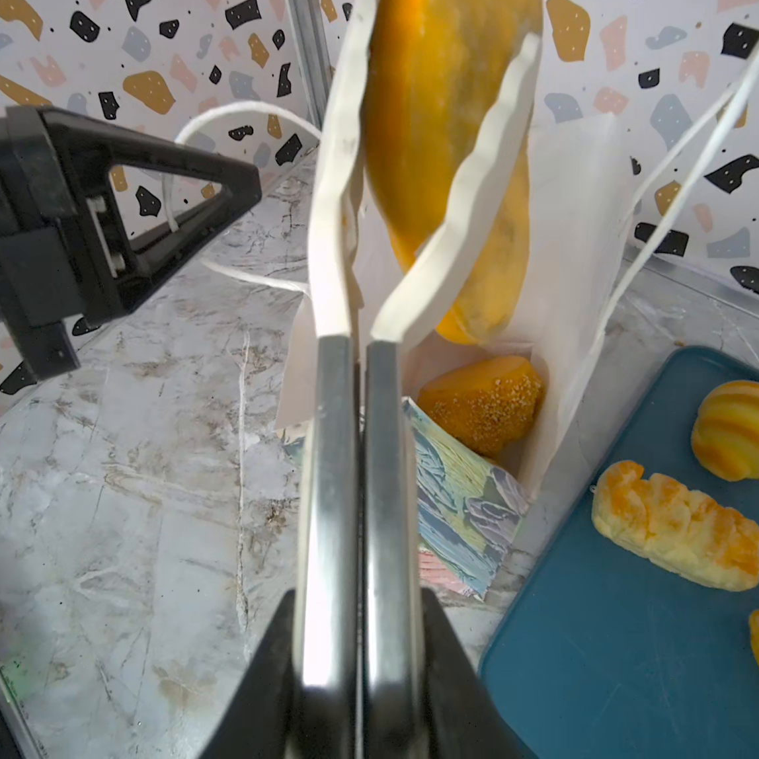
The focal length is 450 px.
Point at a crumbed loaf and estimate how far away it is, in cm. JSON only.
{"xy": [483, 402], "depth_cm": 30.2}
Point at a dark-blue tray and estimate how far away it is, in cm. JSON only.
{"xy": [680, 667], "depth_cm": 32.3}
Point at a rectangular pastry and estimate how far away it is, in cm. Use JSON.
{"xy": [678, 526], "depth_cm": 32.9}
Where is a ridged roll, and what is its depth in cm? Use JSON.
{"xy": [744, 429], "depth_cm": 36.2}
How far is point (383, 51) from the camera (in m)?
0.110
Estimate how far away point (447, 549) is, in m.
0.293
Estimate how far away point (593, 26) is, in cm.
43.2
